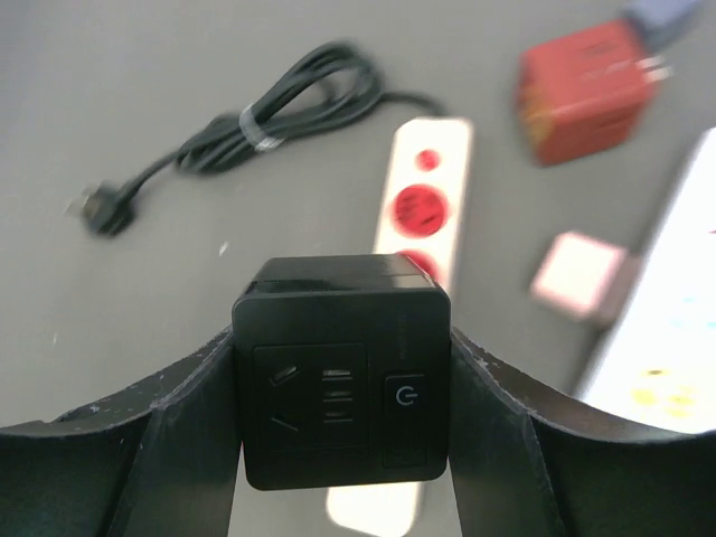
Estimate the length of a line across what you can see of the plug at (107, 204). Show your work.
Actual size ≈ 4.3 cm
Endpoints: (87, 227), (122, 189)
Apparent size = √((122 − 87)² + (227 − 189)²) = 52 px
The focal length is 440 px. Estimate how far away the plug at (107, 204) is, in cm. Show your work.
Depth = focal length × actual size ÷ apparent size = 440 × 4.3 ÷ 52 = 36.4 cm
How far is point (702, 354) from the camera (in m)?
0.213
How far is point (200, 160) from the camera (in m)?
0.345
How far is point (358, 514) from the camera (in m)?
0.229
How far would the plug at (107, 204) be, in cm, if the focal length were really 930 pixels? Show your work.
Depth = focal length × actual size ÷ apparent size = 930 × 4.3 ÷ 52 = 76.9 cm
